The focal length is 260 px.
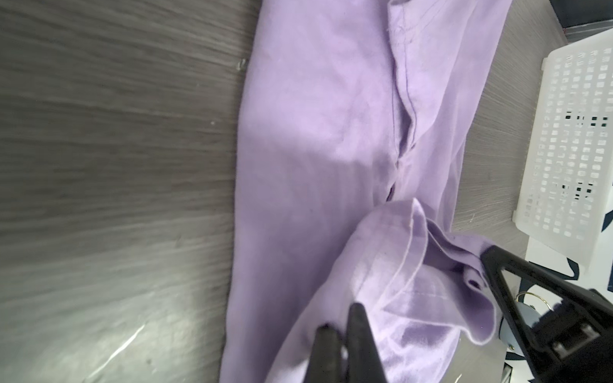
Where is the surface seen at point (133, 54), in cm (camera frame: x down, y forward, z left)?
(-4.7, 10.1, 6.2)

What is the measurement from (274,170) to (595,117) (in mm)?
453

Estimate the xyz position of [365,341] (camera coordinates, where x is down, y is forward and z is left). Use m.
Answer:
(0.039, 0.074, -0.017)

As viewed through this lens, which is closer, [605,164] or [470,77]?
[470,77]

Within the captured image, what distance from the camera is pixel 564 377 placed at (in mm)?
150

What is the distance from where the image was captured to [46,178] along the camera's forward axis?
0.321 ft

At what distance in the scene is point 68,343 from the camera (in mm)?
112

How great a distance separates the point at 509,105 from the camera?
312 mm

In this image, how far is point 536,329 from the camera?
0.171 meters

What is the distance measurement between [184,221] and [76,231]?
0.109 feet

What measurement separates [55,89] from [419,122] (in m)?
0.169

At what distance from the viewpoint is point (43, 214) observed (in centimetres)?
10.0

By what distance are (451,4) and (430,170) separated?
4.31 inches

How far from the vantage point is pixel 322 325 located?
8.4cm

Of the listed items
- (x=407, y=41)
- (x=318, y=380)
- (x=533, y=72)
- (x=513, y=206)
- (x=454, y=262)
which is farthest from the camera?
(x=513, y=206)

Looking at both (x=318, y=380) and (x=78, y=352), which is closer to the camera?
(x=318, y=380)

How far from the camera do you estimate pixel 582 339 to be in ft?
0.480

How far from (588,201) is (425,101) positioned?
34.9 centimetres

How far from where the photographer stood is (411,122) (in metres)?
0.161

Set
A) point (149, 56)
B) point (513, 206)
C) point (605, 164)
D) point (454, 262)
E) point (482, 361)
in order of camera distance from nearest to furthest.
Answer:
point (149, 56)
point (454, 262)
point (605, 164)
point (513, 206)
point (482, 361)

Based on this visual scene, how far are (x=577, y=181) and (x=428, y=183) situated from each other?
30.8 cm

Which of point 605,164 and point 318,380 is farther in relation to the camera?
point 605,164

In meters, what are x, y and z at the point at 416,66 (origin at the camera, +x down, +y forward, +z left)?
(-0.071, 0.146, -0.068)
